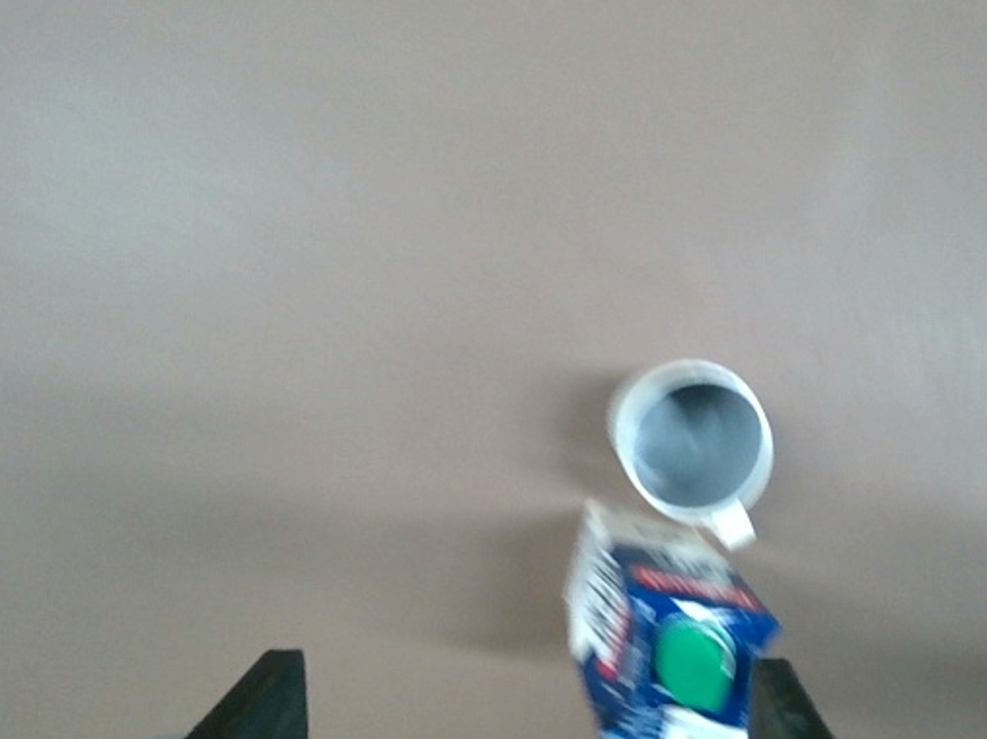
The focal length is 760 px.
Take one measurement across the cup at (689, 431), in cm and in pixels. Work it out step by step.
True span: about 11.6 cm
Endpoints: (657, 366), (746, 545)
Span in pixels = sqrt((746 - 657)^2 + (545 - 366)^2) = 200 px
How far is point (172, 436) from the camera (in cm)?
49.0
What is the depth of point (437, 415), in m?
0.497
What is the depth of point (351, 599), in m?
0.504
